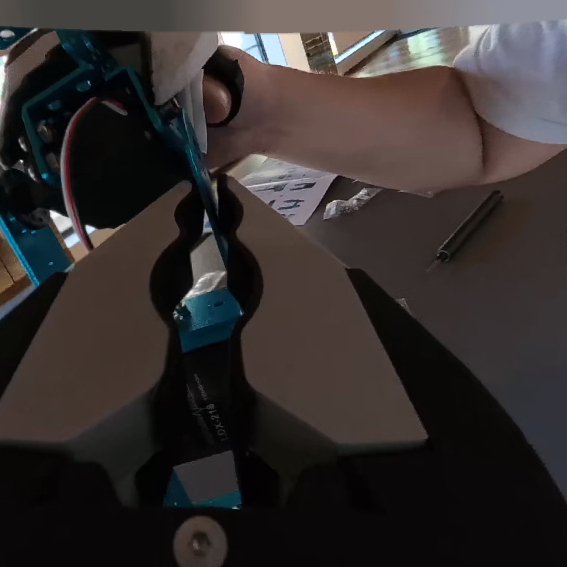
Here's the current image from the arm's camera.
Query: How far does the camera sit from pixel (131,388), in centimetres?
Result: 7.1
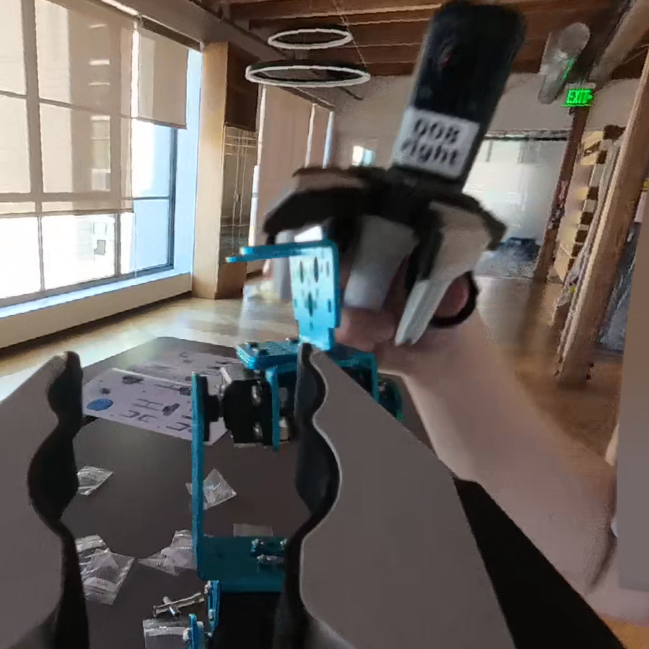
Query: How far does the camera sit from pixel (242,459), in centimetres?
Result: 77.5
